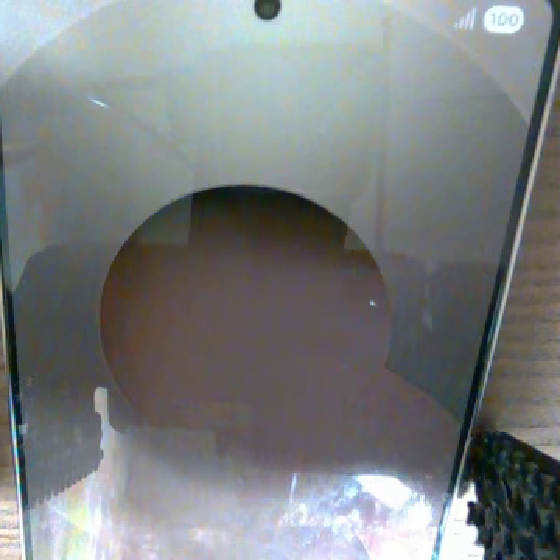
Q1. Lateral shift needed to align the end effector with the phone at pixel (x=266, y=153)?
A1. right by 0.005 m

Q2. Robot, how far forward along the gripper's pointing direction is the phone from your fingertips?
A2. about 0.006 m

